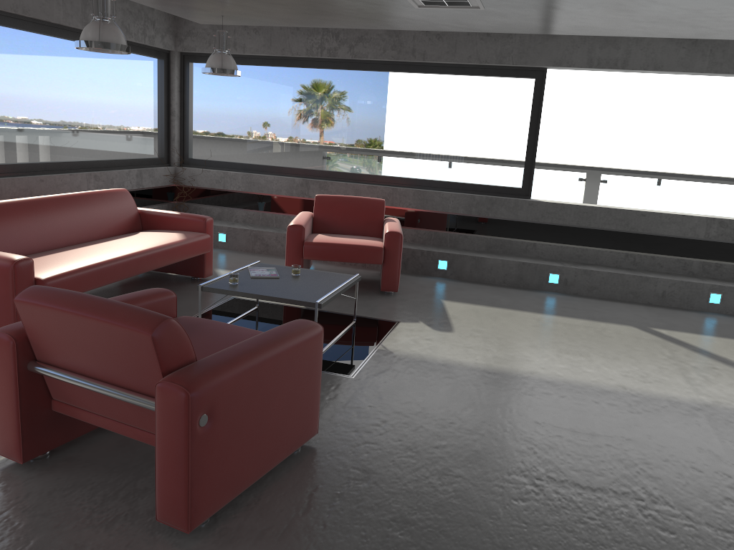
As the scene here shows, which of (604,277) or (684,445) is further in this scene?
(604,277)

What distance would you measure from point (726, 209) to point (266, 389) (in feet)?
27.9

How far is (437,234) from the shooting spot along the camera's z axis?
7.81 metres

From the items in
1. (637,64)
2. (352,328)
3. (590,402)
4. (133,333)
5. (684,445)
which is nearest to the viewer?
(133,333)

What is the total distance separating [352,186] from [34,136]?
3556mm

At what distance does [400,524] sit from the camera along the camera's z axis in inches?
108

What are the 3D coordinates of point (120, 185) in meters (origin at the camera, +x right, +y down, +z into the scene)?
(-2.93, -1.07, 7.56)

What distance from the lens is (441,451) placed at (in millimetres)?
3398

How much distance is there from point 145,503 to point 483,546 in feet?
4.79

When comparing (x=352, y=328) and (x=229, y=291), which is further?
(x=352, y=328)

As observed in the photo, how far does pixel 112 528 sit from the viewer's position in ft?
8.49

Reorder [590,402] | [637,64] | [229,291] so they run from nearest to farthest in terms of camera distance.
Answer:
[590,402] < [229,291] < [637,64]

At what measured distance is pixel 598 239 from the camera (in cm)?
731

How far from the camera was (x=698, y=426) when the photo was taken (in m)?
3.93

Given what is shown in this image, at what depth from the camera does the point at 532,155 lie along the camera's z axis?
745 cm

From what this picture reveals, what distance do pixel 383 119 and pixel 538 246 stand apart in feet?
8.06

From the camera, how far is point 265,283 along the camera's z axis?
16.3 ft

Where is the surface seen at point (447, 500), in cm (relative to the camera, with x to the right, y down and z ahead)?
(37, 105, 294)

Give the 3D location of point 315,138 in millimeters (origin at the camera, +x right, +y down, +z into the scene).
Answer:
(-661, -1760, 8193)

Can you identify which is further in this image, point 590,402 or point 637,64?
point 637,64

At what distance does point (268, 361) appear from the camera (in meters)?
2.82

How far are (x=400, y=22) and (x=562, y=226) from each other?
3.02 m

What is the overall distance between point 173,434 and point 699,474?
2.69m
